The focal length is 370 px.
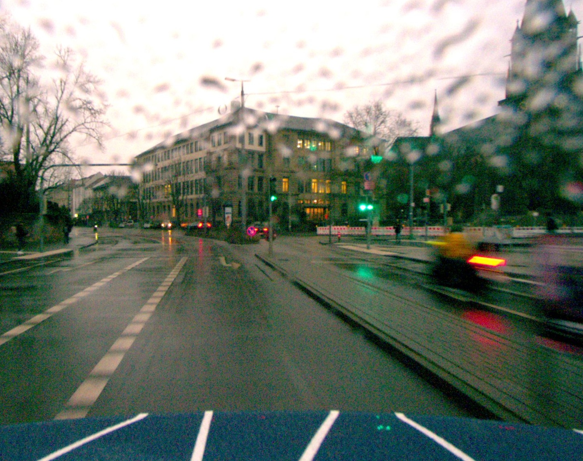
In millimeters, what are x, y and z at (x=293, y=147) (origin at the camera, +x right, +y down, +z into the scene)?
(-458, -16235, 74170)

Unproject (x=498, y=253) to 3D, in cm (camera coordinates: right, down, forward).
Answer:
(353, 40, 765)

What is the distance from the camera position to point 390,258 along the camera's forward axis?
1884 cm

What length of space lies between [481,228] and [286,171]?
122 ft

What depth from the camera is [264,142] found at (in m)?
72.3

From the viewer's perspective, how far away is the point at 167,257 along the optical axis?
17.5 metres

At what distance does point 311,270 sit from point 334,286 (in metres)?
2.88

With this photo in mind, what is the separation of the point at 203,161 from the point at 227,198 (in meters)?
11.2

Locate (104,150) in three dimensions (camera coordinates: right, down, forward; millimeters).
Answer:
(-14067, -6017, 25548)

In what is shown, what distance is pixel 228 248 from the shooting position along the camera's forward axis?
23.6 meters

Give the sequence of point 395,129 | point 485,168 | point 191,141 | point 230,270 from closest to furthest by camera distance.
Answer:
1. point 230,270
2. point 395,129
3. point 485,168
4. point 191,141

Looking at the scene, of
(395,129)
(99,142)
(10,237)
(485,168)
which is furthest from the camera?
(485,168)

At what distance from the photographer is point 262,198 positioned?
7194cm

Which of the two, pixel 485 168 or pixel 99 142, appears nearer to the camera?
pixel 99 142

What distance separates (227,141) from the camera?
68726 millimetres

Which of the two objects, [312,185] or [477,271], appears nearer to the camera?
[477,271]

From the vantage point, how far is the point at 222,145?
69239mm

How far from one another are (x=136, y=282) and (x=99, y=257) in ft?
31.5

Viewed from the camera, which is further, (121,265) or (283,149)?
(283,149)

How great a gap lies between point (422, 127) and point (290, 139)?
23556 millimetres

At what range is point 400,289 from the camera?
32.3ft

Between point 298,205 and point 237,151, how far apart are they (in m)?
15.8

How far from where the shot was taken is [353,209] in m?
83.5
